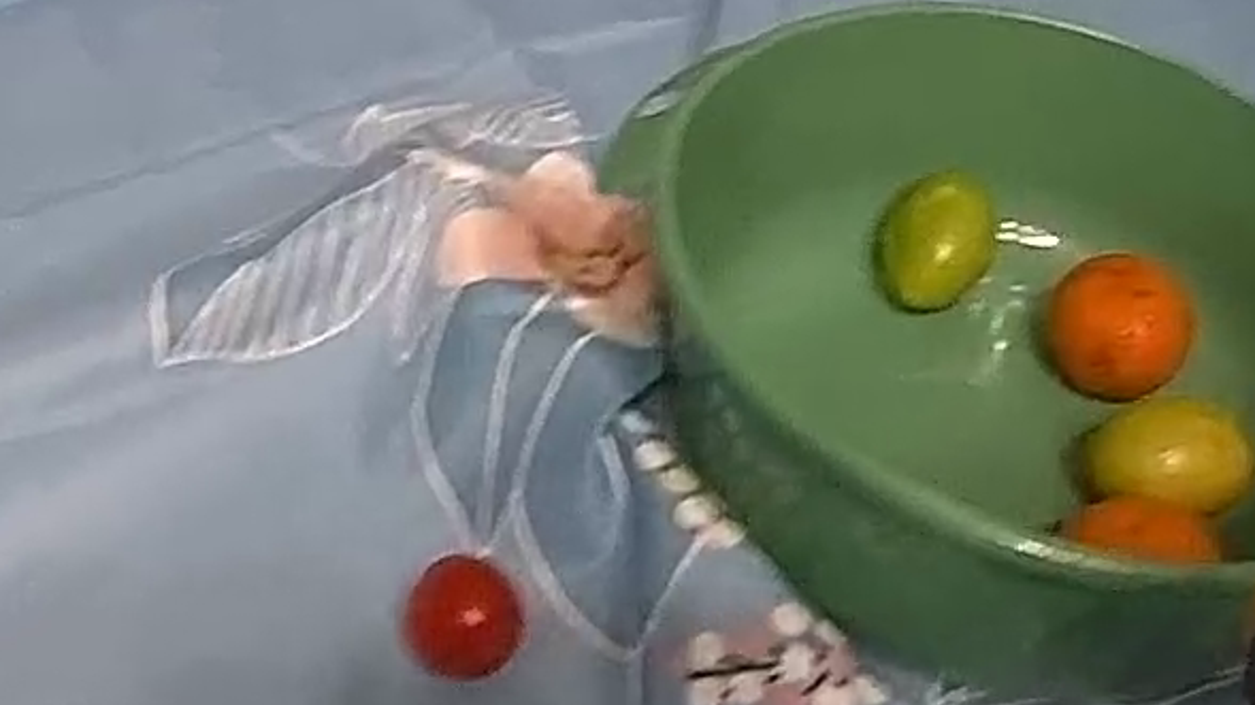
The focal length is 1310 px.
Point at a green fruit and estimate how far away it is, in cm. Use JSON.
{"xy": [930, 237], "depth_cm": 36.8}
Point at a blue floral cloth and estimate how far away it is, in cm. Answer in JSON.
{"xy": [105, 312], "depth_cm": 31.4}
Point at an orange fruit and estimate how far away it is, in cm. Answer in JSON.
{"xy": [1119, 322], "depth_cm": 34.4}
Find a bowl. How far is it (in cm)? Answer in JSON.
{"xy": [761, 143], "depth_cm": 34.3}
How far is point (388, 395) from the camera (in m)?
0.331
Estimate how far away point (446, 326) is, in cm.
32.8
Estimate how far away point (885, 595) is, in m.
0.268
